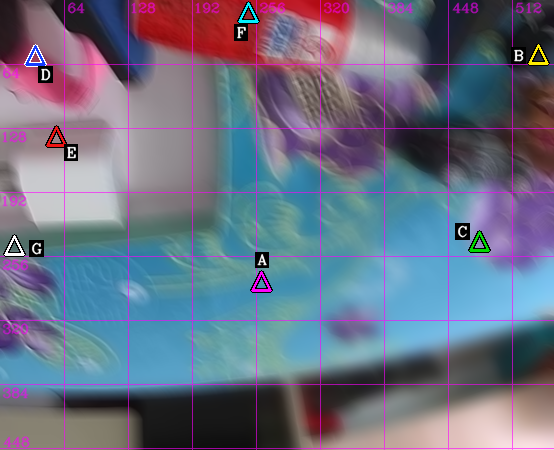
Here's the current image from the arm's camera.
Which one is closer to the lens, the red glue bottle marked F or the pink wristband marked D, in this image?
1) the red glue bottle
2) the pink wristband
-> 1) the red glue bottle
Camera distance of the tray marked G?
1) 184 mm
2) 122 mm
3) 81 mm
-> 1) 184 mm
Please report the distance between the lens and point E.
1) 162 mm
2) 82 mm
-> 1) 162 mm
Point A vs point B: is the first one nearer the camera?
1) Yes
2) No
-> 2) No
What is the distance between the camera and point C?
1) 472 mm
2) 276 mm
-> 2) 276 mm
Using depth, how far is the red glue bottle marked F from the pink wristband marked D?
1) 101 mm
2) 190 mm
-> 1) 101 mm
